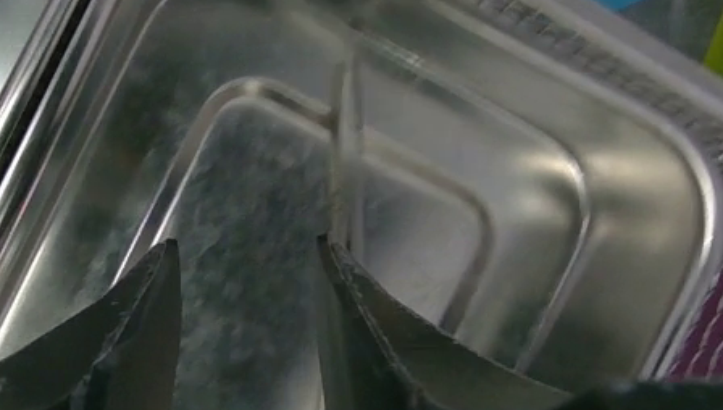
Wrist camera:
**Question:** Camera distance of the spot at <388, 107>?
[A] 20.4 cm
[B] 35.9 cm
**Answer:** A

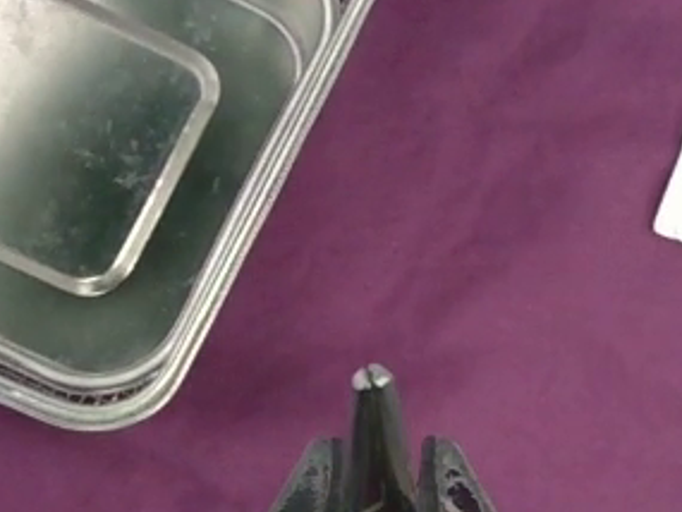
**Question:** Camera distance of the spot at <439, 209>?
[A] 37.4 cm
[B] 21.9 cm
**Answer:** A

